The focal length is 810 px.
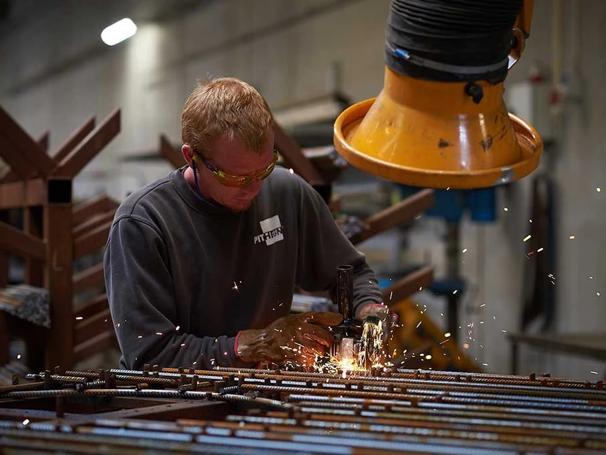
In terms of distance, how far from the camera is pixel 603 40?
632 cm

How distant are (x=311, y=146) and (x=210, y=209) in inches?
218

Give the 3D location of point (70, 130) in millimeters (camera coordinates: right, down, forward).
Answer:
(-4346, -1804, 15234)

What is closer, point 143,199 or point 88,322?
point 143,199

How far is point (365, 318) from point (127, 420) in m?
1.10

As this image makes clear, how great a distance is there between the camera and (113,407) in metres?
2.07

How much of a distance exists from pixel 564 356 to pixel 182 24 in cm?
710

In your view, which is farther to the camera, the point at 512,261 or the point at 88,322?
the point at 512,261

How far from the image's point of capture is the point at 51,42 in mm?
15349

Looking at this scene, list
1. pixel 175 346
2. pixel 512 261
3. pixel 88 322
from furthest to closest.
pixel 512 261 → pixel 88 322 → pixel 175 346

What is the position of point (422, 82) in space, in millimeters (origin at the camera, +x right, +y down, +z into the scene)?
(257, -311, 1737)

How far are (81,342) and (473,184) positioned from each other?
10.1 ft

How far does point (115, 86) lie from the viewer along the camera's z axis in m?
13.4

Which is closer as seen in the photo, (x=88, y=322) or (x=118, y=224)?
(x=118, y=224)

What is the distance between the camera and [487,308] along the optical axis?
7.54m

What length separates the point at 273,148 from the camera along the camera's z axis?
2607 mm

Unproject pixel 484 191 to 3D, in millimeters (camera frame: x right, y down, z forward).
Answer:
(1502, -294, 6692)

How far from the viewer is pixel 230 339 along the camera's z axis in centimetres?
252

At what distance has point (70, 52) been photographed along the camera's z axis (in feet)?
47.8

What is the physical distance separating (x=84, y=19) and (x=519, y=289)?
9618 mm

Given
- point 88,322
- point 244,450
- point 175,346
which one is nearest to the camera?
point 244,450

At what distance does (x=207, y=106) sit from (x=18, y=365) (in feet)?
8.51

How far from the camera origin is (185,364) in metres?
2.49
